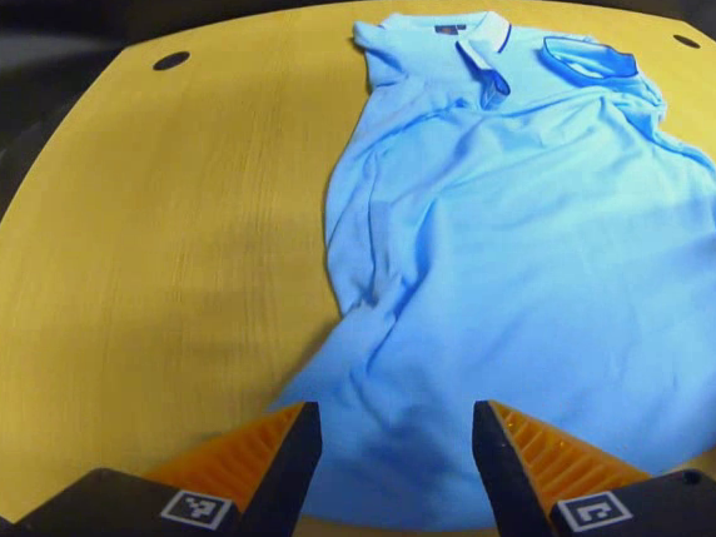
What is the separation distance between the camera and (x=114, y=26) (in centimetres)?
42.3

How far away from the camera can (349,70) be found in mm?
367

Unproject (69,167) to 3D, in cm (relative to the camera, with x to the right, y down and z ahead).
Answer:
(-30.8, -10.8, 32.8)

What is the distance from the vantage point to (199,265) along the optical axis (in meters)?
0.25

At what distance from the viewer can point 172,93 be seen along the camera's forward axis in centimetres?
38.1

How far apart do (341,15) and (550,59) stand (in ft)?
1.00

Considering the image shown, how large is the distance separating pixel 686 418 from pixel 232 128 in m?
0.42

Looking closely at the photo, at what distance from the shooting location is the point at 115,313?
9.20 inches

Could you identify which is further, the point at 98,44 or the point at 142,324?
the point at 98,44

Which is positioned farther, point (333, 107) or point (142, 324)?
point (333, 107)

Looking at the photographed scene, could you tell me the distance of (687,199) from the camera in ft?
0.73

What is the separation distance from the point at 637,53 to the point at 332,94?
44.4cm

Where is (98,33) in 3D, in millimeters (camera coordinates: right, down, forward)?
(-425, -394, 421)

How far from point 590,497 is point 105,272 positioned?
1.002ft

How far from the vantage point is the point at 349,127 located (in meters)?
0.31

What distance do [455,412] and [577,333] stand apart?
8.2cm

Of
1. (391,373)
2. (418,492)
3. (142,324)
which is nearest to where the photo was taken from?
(418,492)

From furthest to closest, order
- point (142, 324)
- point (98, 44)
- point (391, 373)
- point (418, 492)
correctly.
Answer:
point (98, 44)
point (142, 324)
point (391, 373)
point (418, 492)

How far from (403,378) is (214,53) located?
0.49 meters

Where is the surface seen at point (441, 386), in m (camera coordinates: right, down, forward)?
(0.040, 0.067, 0.187)

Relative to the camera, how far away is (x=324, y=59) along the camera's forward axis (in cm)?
38.7

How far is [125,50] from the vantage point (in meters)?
0.48

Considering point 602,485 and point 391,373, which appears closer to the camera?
point 602,485
